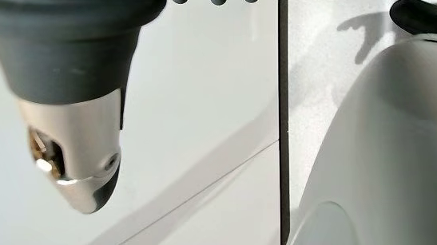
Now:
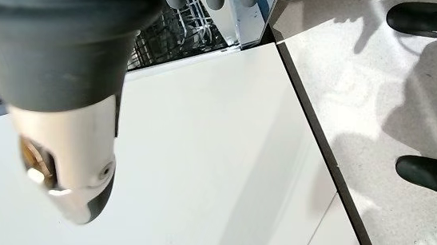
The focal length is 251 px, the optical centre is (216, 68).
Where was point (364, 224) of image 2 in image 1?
[290, 173]
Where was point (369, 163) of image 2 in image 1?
[315, 129]
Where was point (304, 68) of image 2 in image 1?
[296, 29]
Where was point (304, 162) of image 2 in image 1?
[261, 109]
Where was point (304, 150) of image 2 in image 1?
[265, 100]
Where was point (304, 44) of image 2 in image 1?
[305, 7]
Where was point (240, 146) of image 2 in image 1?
[211, 75]
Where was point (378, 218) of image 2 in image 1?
[303, 172]
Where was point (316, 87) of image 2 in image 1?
[299, 50]
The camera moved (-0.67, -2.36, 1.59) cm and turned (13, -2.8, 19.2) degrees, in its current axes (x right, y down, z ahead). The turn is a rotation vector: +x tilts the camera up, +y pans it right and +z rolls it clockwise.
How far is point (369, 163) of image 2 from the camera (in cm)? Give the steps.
Same point in image 1: (315, 129)
Lens distortion: small
Without the rotation = (315, 129) rotated by (-13, 2.8, -19.2) degrees = (363, 152)
Parallax in y = 152 − 163 = -11 px
Pixels from centre = 152 − 68 = 84 px
Depth = (focal length × move down − pixels from centre × move ahead) / parallax = (251 × (-2.36) − 84 × 1.59) / (-11) = (-592.36 − 133.56) / (-11) = -725.92 / (-11) = 66.0 cm
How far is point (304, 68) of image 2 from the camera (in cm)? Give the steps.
Same point in image 1: (296, 29)
Lens distortion: small
Without the rotation = (296, 29) rotated by (-13, 2.8, -19.2) degrees = (300, 59)
Parallax in y = 59 − 68 = -9 px, too small to triangulate
Estimated depth ≈ 70.8 cm
